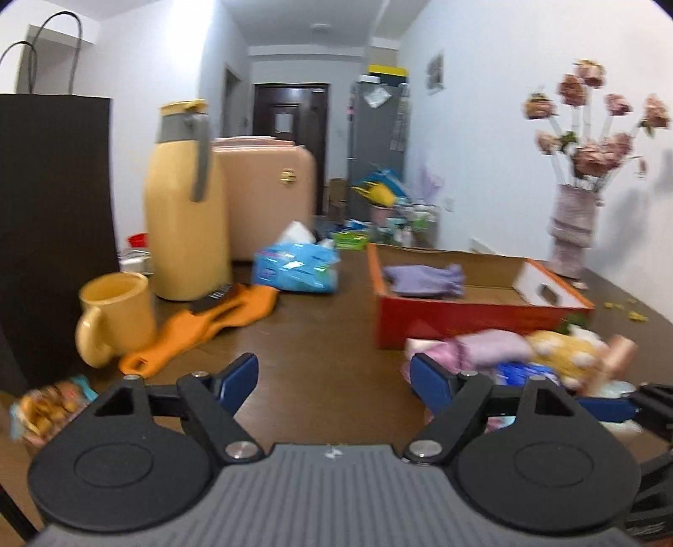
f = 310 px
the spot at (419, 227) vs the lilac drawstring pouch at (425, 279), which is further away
the spot at (419, 227)
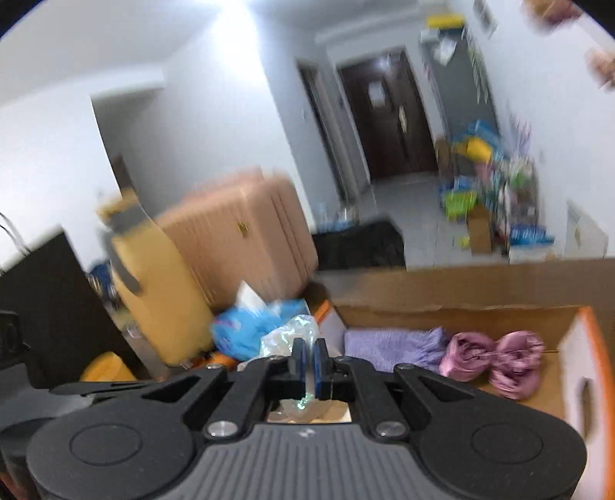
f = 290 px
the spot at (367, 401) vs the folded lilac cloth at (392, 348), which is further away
the folded lilac cloth at (392, 348)
